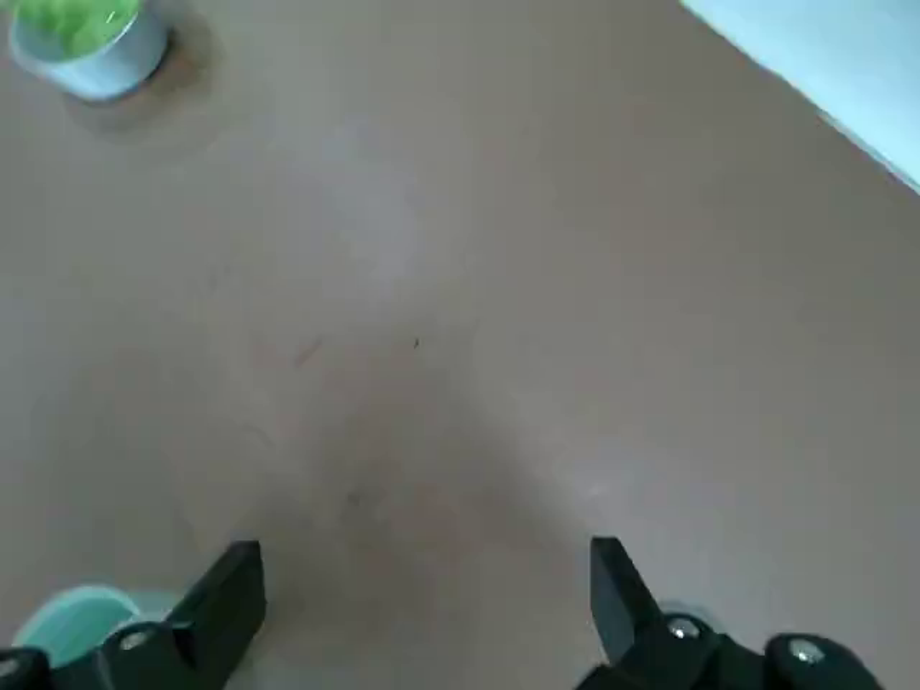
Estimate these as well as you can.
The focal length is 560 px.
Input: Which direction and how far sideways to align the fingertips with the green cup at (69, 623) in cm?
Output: 18.1 cm left
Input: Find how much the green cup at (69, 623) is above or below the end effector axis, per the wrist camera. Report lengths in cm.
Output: 9.1 cm down
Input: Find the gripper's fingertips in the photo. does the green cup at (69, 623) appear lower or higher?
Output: lower
